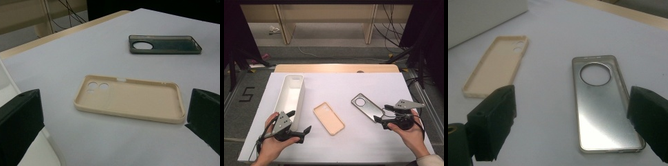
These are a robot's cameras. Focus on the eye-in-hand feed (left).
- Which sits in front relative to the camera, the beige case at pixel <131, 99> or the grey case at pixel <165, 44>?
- The beige case.
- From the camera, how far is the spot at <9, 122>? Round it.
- 6cm.
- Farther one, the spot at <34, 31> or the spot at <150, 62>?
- The spot at <34, 31>.
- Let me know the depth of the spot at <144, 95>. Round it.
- 26cm.
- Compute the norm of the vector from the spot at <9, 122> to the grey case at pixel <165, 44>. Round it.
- 40cm.
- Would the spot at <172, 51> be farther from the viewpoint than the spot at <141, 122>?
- Yep.
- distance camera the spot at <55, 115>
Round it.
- 23cm.
